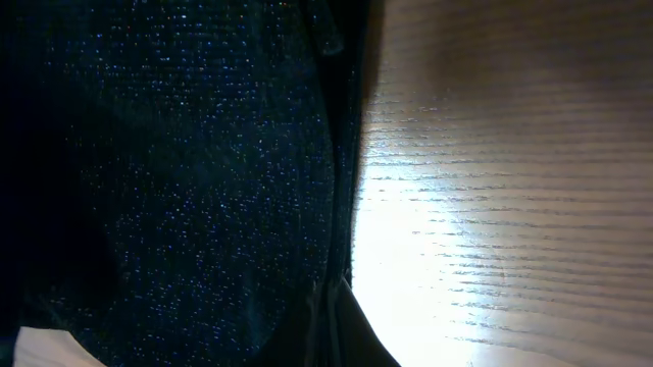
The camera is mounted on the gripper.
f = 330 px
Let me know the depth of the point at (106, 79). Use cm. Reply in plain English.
Close to 17 cm.
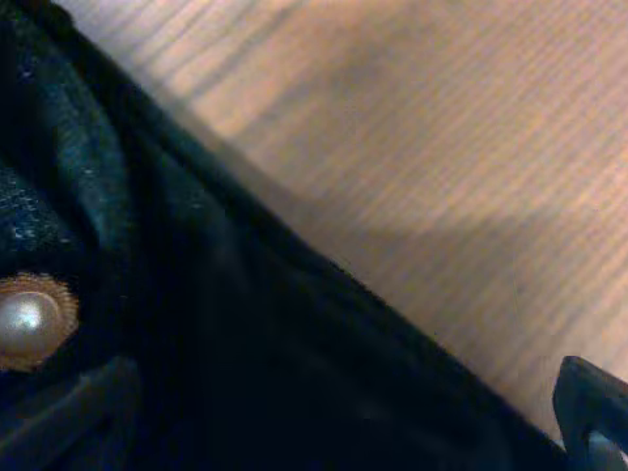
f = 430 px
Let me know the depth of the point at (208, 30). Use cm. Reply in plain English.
Close to 17 cm.
